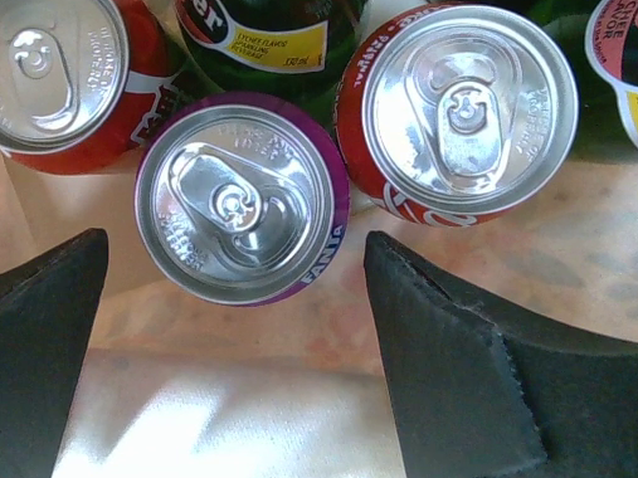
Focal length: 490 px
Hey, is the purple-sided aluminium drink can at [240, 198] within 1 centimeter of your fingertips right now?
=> no
